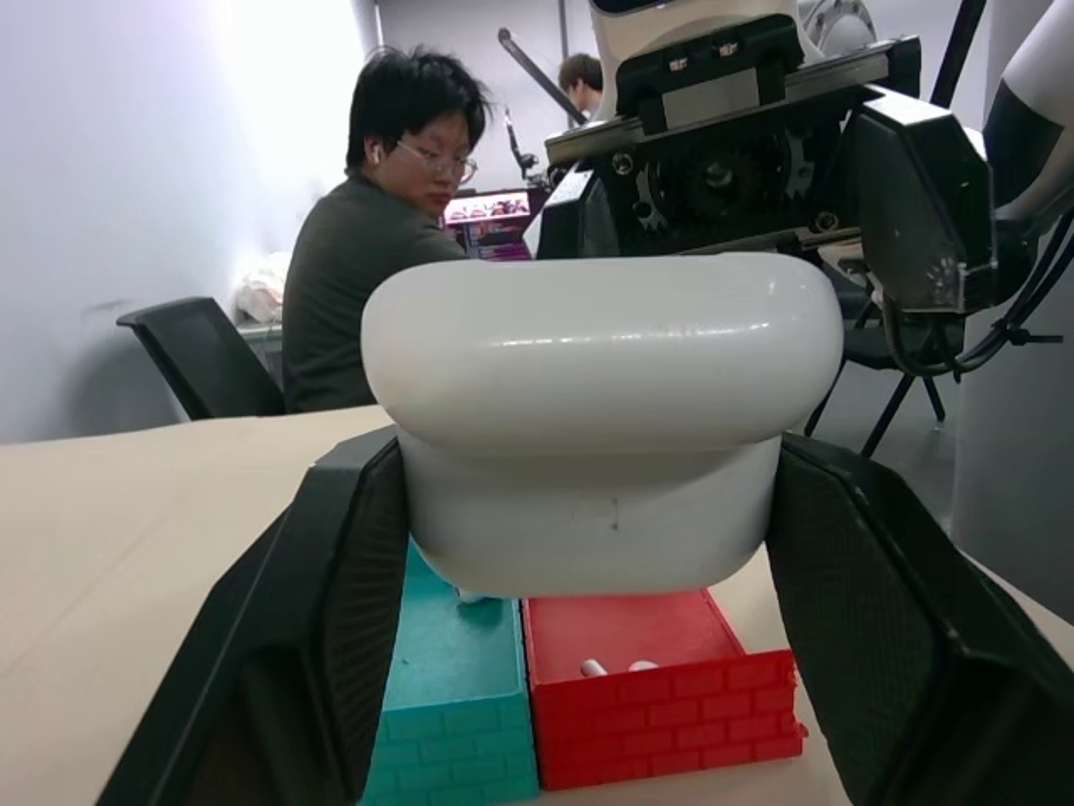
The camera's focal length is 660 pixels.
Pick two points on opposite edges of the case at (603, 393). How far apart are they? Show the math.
Actual size ≈ 4.5 cm
Endpoints: (599, 261), (610, 593)
Size in the image = √((610 − 599)² + (593 − 261)²) = 332 px
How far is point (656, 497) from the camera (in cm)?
8.5
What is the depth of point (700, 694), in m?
0.207
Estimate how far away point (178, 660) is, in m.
0.061
